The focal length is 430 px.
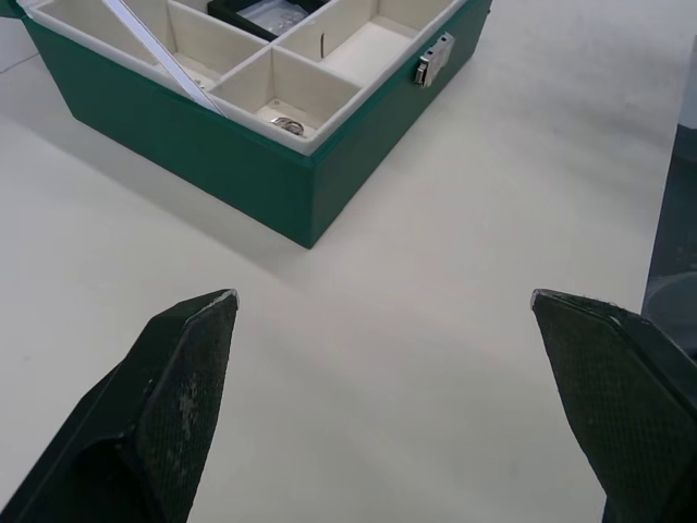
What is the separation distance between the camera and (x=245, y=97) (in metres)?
0.245

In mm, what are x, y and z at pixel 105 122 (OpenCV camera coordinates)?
(-131, -74, 227)

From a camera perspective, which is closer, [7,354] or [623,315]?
[623,315]

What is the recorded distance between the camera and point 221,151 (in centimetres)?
19.2

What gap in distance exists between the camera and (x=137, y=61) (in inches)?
7.45

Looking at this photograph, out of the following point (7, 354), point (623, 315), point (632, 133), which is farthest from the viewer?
point (632, 133)

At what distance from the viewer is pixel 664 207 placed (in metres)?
0.264

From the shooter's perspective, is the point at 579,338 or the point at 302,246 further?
the point at 302,246

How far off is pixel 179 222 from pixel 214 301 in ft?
0.482

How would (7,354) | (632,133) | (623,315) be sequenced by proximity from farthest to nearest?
(632,133)
(7,354)
(623,315)

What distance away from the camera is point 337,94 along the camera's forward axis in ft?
0.796

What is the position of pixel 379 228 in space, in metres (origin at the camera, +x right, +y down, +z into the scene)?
(0.016, -0.017, 0.228)

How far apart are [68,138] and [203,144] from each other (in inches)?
4.29

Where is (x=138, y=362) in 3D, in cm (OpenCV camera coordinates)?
(-3.2, 1.5, 6.5)

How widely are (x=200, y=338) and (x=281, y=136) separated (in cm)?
11.5

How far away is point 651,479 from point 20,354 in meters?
0.218

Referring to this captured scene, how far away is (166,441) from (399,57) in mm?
204

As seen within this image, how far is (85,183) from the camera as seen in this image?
22.9 centimetres

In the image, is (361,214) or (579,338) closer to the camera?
(579,338)

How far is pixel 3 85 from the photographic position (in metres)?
0.265

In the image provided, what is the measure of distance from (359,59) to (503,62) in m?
0.113

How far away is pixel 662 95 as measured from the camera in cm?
31.6

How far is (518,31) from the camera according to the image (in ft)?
1.172
